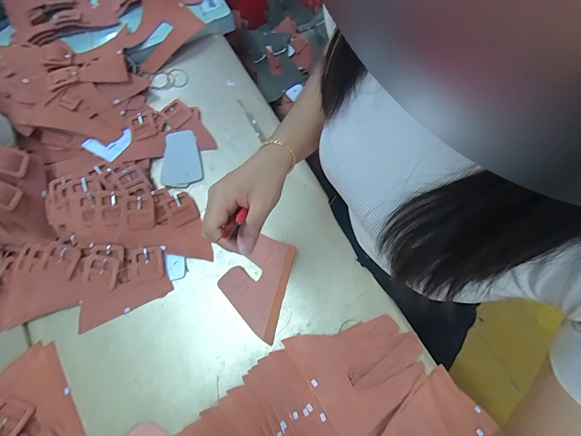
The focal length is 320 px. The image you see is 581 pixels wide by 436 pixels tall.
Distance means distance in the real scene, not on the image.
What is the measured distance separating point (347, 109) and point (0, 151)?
1.770 ft

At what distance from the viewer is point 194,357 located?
0.475 metres

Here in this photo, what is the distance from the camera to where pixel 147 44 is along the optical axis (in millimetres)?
631

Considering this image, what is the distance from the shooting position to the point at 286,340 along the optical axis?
0.480m

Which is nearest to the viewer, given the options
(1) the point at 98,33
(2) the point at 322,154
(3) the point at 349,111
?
(3) the point at 349,111

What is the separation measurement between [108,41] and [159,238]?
16.71 inches

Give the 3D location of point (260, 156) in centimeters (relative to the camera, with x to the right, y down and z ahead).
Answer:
(-3.2, -6.6, 34.0)

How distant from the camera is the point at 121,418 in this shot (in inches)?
17.82

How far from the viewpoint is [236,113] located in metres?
0.611

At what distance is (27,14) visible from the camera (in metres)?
0.622

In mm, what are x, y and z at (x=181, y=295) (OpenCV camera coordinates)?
(-175, 125, 508)

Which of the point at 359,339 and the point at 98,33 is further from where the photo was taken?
the point at 98,33

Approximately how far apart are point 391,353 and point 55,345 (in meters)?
0.508

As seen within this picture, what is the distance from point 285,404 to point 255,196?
0.948 ft

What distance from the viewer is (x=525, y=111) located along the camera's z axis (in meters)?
0.166

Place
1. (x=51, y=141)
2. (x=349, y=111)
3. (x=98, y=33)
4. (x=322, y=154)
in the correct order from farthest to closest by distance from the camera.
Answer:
(x=98, y=33) > (x=51, y=141) > (x=322, y=154) > (x=349, y=111)

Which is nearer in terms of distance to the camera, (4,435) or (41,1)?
(4,435)

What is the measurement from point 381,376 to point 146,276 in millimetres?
383

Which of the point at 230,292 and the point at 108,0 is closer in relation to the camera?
the point at 230,292

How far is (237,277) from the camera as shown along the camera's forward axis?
502mm

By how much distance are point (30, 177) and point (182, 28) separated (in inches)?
15.93

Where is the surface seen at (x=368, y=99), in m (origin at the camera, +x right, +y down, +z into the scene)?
(0.064, -0.097, 0.260)

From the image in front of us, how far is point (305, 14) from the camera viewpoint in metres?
1.068
